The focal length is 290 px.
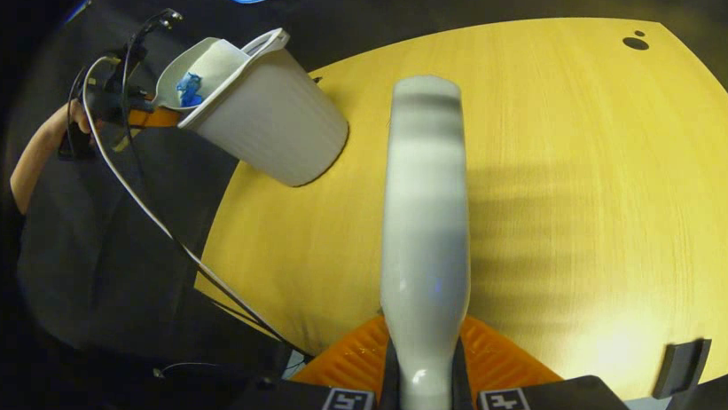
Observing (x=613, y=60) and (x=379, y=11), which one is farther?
(x=379, y=11)

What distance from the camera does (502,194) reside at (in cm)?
22.3

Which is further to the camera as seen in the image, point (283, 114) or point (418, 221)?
point (283, 114)

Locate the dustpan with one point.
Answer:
(197, 77)

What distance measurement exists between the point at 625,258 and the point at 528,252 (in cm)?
8.3

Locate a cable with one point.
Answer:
(148, 212)

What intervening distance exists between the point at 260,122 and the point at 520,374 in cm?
30.2

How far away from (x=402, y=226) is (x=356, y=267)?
0.175 m

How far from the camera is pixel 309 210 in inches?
13.35

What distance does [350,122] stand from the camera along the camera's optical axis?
38.3cm

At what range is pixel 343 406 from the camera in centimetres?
6.0

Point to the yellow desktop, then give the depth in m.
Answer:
[600,191], 0.174 m

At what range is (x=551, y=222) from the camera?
0.621 feet

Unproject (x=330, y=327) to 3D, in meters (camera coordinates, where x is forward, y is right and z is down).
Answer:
(0.250, -0.037, 0.132)

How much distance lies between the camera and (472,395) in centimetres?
6.5

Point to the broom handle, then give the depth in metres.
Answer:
(423, 217), 0.100 metres

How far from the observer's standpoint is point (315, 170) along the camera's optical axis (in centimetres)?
34.4

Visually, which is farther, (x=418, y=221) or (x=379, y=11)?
(x=379, y=11)

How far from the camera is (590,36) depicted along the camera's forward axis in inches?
9.35

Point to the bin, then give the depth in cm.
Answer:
[272,120], 27.5 cm

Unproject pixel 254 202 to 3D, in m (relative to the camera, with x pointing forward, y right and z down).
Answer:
(0.419, -0.172, -0.004)

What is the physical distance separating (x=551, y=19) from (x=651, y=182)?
0.366m
